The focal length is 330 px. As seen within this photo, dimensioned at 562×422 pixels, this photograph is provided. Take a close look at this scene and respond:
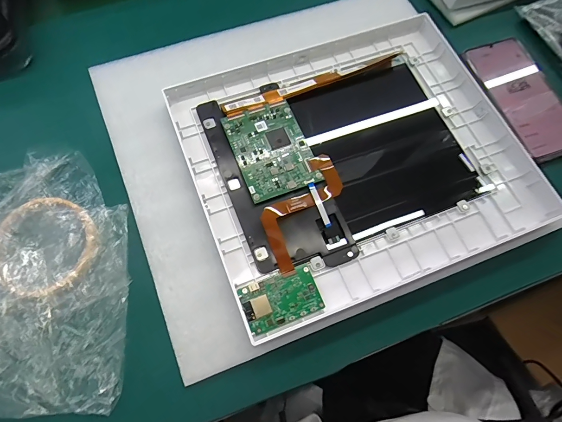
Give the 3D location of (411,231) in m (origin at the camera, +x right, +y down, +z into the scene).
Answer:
(0.116, 0.019, 0.312)

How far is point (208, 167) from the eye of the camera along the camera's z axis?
31.3 cm

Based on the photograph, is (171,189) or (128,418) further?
(171,189)

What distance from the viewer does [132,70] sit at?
0.345m

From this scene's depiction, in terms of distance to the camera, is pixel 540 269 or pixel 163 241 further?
pixel 540 269

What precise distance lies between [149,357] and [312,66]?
12.76 inches

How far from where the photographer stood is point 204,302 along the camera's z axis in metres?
0.277

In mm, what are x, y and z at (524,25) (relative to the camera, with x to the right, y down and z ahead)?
(281, -217, 416)

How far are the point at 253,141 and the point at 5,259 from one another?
237mm

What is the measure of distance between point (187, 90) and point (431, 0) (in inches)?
12.60

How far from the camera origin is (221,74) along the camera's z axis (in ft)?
1.091

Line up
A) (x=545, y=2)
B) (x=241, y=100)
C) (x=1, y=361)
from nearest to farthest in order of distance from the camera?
(x=1, y=361) → (x=241, y=100) → (x=545, y=2)

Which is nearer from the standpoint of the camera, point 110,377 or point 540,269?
point 110,377

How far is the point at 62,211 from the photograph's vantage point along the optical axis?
28.3cm

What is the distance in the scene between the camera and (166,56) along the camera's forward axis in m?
0.352

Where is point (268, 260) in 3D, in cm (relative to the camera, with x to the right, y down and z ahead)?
(-1.3, 4.2, 28.9)

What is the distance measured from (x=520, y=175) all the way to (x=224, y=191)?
0.929 feet

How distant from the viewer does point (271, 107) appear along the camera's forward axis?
13.09 inches

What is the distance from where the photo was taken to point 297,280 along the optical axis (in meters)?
0.286

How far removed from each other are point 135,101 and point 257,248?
198 mm

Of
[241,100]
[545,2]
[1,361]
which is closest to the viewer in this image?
[1,361]

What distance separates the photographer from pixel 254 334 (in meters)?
0.265

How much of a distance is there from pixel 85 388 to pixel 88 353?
0.98 inches
